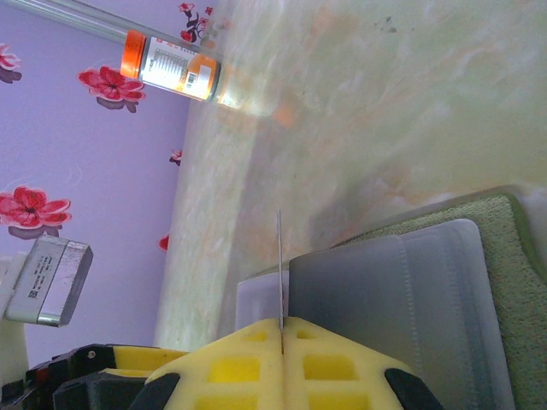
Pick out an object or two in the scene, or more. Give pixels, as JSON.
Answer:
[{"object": "single card", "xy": [279, 257]}]

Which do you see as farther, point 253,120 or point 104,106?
point 104,106

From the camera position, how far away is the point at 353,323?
0.097 meters

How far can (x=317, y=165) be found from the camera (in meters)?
0.156

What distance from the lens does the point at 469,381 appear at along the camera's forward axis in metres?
0.068

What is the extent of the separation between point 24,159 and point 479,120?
2.233ft

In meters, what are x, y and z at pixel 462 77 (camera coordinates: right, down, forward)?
(0.052, -0.036, 0.092)

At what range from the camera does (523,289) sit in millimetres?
69

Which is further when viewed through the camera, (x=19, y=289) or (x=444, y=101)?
(x=19, y=289)

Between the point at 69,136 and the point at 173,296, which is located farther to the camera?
the point at 69,136

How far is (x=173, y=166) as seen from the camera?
66.7 centimetres

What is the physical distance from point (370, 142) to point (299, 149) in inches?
2.25

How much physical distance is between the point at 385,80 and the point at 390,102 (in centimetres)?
1.0

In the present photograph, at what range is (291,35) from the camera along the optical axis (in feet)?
0.708

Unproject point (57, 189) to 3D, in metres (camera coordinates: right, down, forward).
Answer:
(-0.380, -0.029, 0.574)

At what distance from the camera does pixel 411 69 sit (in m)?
0.111

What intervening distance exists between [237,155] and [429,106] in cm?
19.3

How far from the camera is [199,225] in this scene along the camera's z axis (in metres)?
0.359
